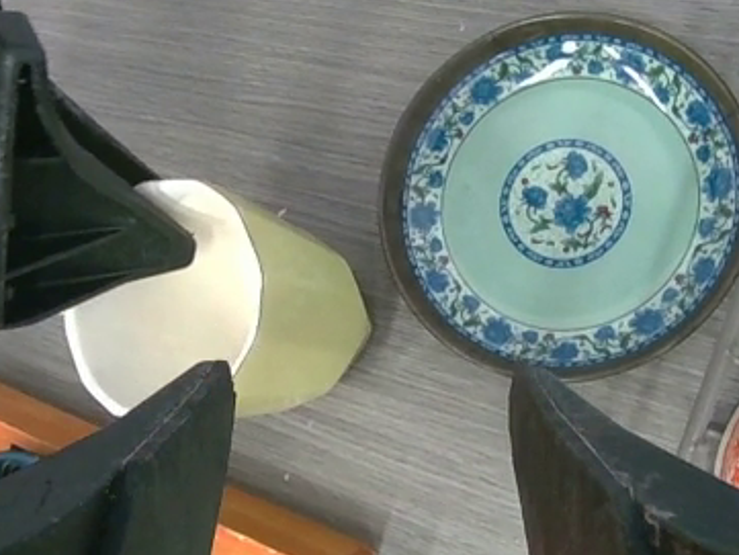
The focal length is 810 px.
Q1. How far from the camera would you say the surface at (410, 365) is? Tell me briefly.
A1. Seen from the camera, the surface at (410, 365) lies at a depth of 356 mm.

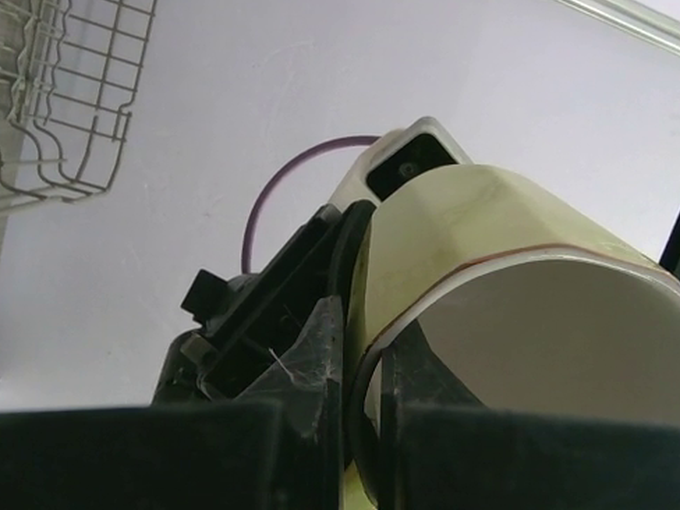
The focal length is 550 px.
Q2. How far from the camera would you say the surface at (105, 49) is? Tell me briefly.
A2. Seen from the camera, the surface at (105, 49) lies at a depth of 652 mm.

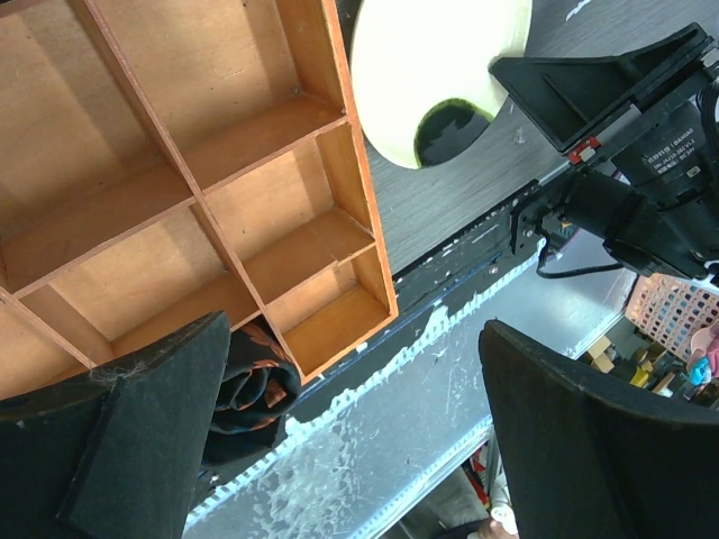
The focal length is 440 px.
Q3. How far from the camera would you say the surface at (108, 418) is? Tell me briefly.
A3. Seen from the camera, the surface at (108, 418) lies at a depth of 77 mm.

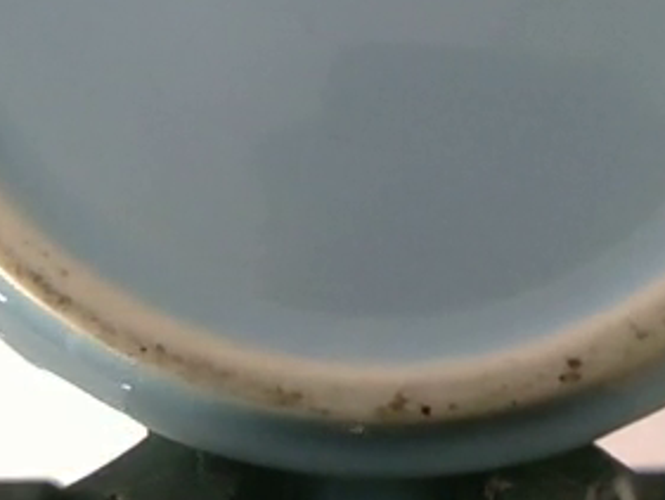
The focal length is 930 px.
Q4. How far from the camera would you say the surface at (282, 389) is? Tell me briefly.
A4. Seen from the camera, the surface at (282, 389) lies at a depth of 75 mm.

